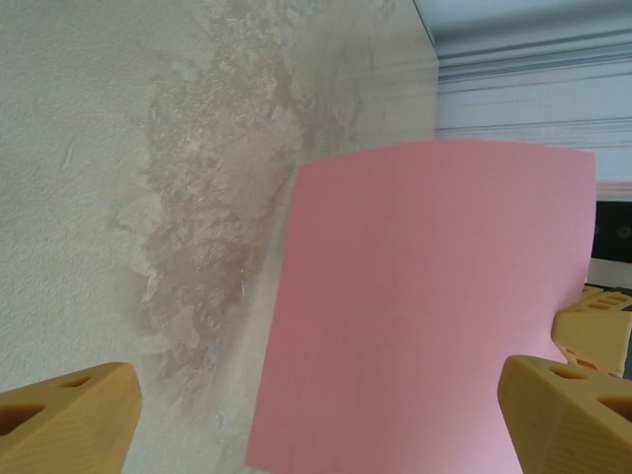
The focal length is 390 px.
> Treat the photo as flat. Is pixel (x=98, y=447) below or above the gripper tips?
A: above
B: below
B
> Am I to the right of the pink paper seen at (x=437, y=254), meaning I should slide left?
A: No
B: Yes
A
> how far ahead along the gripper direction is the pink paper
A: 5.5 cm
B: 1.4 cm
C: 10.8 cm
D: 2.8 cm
C
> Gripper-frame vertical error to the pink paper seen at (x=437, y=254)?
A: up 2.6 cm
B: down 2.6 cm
B
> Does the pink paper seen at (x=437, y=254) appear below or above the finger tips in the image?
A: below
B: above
B
